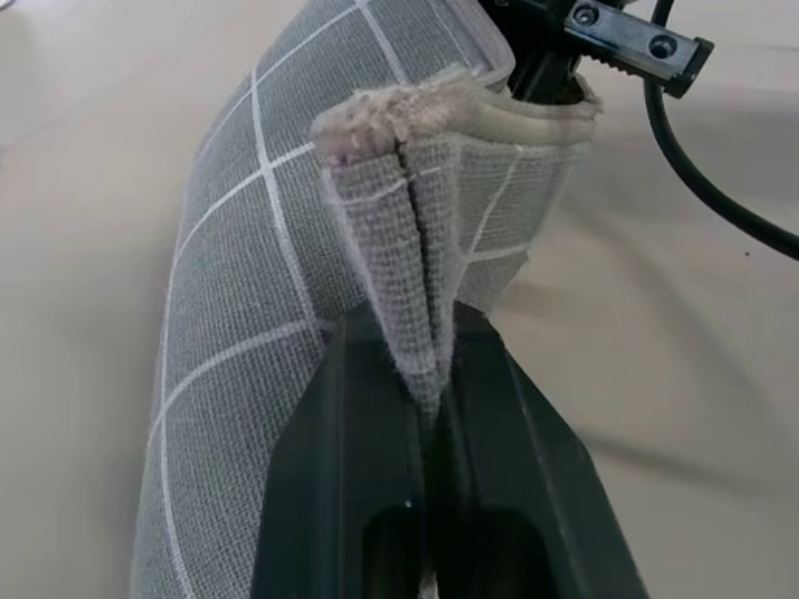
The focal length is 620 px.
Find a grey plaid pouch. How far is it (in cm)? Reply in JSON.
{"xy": [306, 225], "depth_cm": 11.4}
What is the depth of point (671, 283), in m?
0.186
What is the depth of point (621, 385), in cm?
15.8
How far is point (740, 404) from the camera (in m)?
0.154
